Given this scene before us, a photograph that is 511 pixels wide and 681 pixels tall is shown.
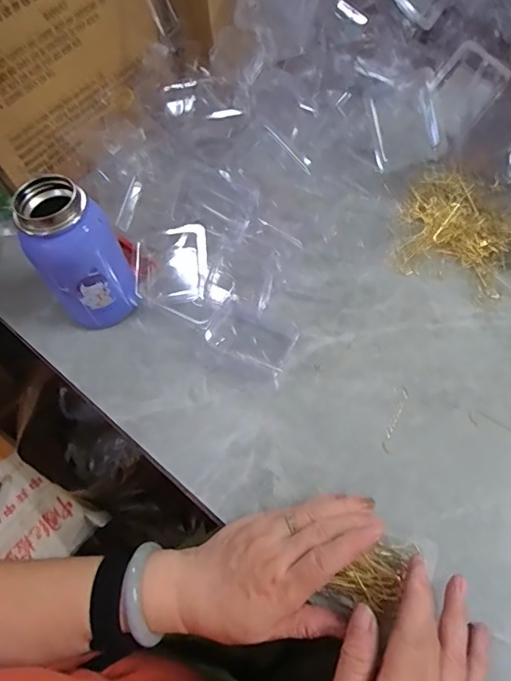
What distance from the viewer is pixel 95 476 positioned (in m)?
0.722

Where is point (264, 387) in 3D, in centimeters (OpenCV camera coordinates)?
(0.8, 4.3, 42.8)

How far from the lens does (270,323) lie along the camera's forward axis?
45.8cm

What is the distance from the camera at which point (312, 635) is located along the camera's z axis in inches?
12.18

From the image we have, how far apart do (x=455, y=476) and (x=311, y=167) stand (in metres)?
0.385

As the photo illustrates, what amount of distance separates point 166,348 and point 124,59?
0.372 meters

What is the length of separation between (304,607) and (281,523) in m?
0.054

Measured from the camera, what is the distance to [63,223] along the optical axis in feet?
1.192

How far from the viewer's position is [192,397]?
1.404 feet

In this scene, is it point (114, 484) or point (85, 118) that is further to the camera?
point (114, 484)

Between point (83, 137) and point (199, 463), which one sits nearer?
point (199, 463)

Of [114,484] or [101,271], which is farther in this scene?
[114,484]

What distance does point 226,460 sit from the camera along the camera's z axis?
39.5 centimetres

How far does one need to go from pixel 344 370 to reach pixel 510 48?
1.589 ft

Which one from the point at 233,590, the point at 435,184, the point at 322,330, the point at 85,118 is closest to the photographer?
the point at 233,590

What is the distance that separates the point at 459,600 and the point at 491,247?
330mm

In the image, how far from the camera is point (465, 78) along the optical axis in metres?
0.567

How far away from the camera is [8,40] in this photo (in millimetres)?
452

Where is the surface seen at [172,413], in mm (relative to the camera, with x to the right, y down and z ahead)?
(-75, 66, 422)

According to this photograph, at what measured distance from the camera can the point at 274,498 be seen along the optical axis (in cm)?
37.6

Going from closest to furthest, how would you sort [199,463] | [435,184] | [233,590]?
[233,590], [199,463], [435,184]

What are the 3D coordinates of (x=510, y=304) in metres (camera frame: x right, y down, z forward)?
(0.247, -0.035, 0.451)

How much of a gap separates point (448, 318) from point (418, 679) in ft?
0.975
